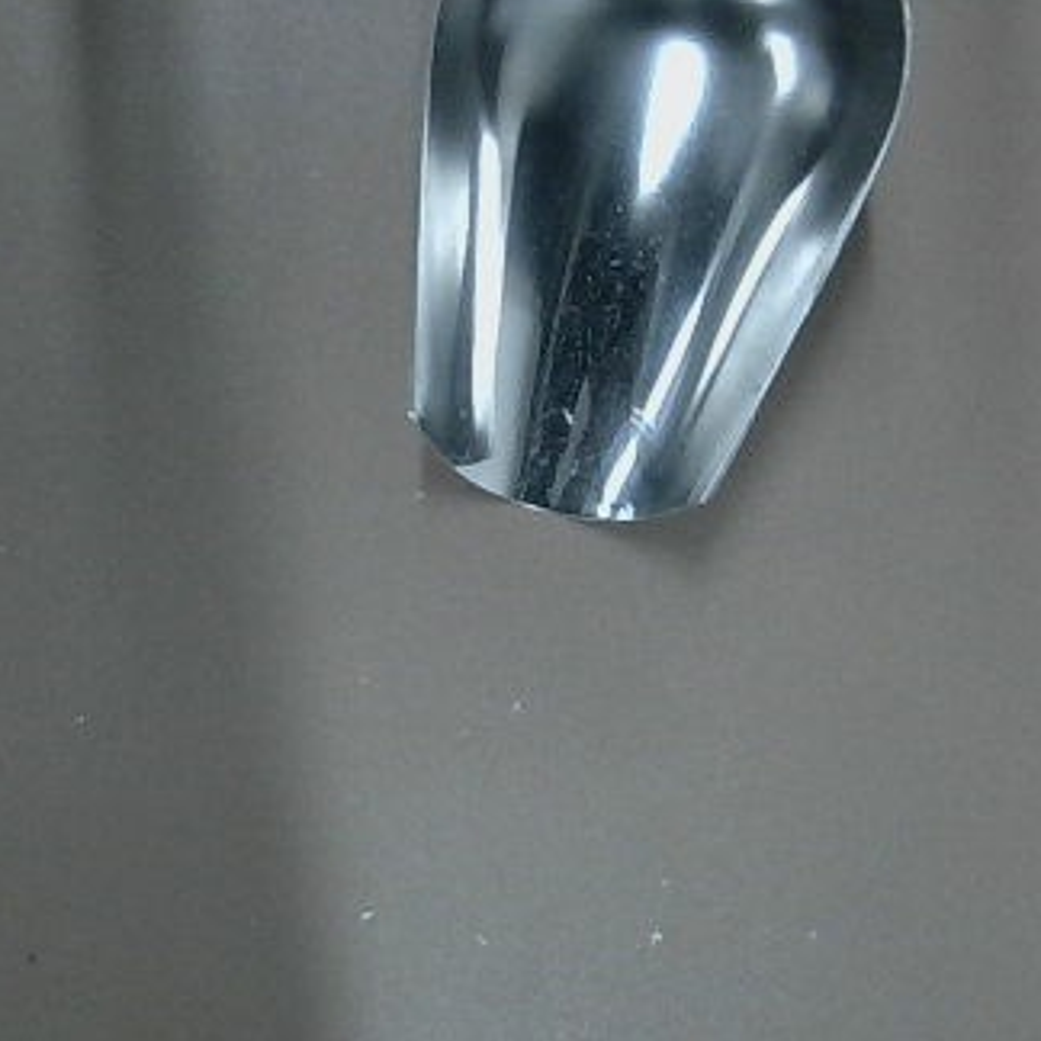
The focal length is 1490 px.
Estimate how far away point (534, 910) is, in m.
0.34
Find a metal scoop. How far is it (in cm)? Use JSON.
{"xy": [669, 53], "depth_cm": 30.8}
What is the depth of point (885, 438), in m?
0.34
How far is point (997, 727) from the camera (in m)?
0.34
